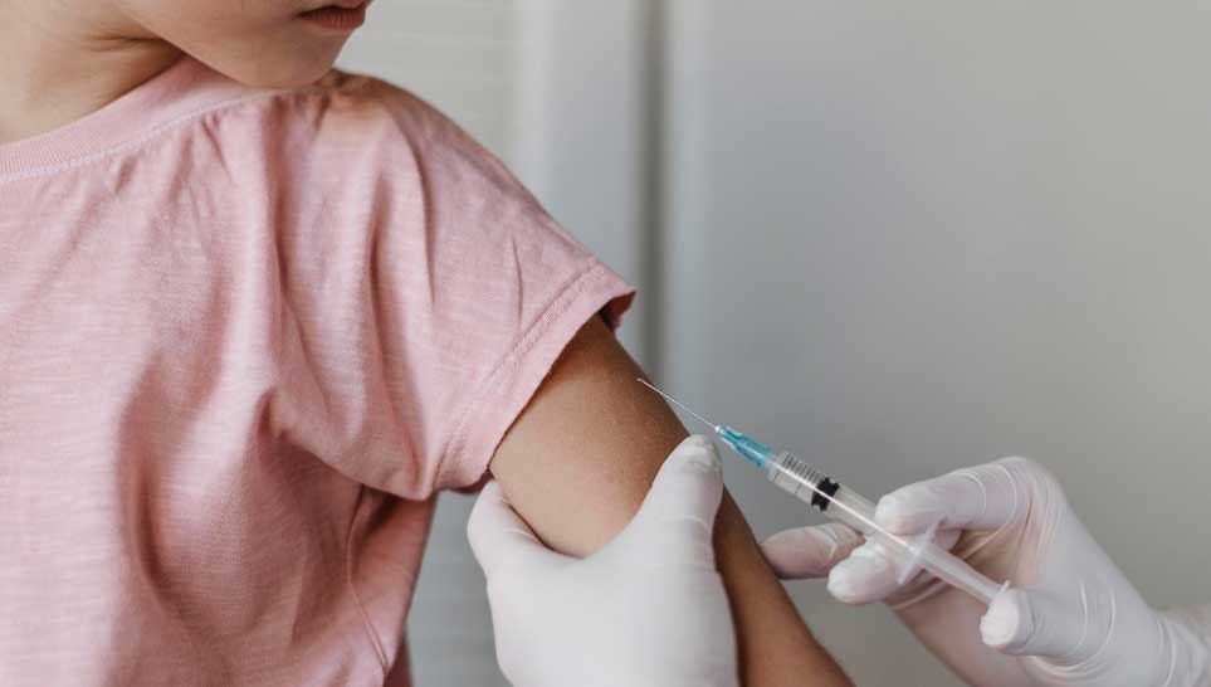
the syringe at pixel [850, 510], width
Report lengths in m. 0.01
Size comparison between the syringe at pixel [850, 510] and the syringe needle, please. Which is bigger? syringe
